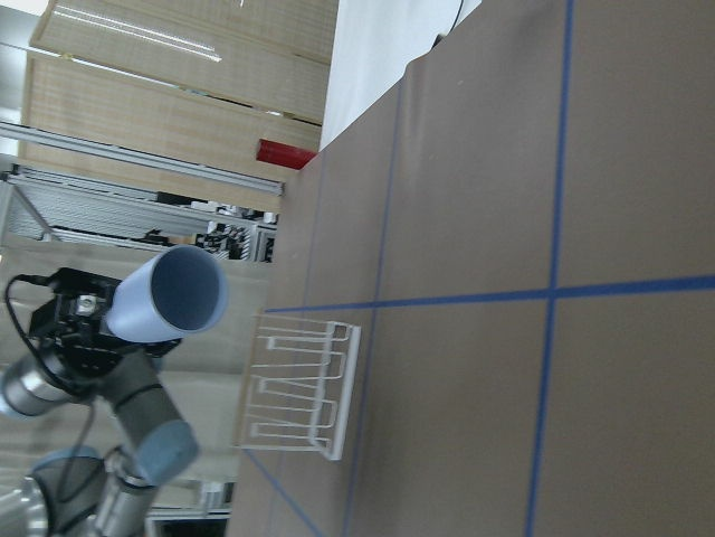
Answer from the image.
(1) Camera distance of the spot at column 339, row 82?
Solution: 42.7 inches.
(2) Given 30 inches, is the spot at column 553, row 18 nearer the camera than that? (yes/no)
Solution: Yes.
(3) Need depth of the spot at column 445, row 276 from the camera.
Solution: 21.7 inches.
